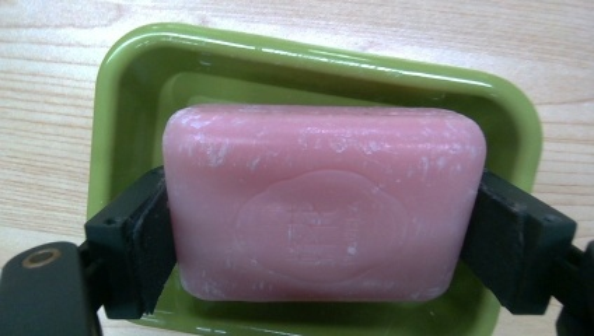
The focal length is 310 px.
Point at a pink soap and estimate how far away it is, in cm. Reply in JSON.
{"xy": [322, 193], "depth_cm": 7.0}
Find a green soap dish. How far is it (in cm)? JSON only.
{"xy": [175, 66], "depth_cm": 9.5}
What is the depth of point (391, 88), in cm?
8.8
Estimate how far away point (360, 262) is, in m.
0.076
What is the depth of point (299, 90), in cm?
10.4
